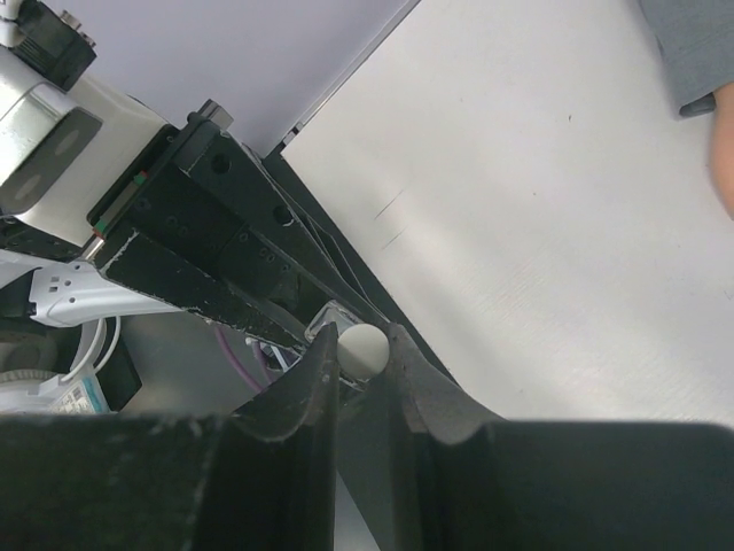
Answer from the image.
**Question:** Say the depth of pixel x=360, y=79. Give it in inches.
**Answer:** 24.8 inches

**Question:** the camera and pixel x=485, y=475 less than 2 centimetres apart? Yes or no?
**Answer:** No

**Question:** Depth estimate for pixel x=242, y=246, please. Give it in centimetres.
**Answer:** 20.5 centimetres

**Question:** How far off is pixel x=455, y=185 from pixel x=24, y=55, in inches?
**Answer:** 17.5 inches

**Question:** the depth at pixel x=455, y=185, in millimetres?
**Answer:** 513 millimetres

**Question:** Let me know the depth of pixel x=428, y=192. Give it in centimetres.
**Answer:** 52.9 centimetres

